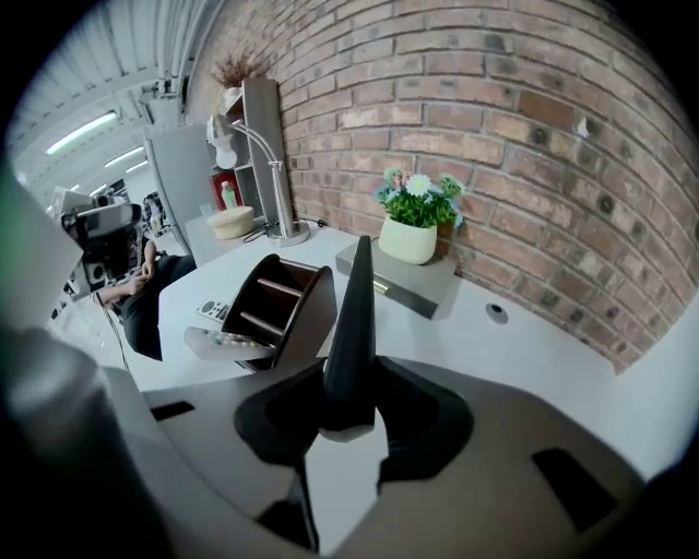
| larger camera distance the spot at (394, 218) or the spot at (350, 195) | spot at (350, 195) |
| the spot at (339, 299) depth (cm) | 33.3 |
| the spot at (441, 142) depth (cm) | 25.9 |
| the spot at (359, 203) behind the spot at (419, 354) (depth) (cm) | 23.2 |
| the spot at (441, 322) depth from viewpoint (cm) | 28.7 |
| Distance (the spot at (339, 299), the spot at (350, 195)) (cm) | 33.2 |
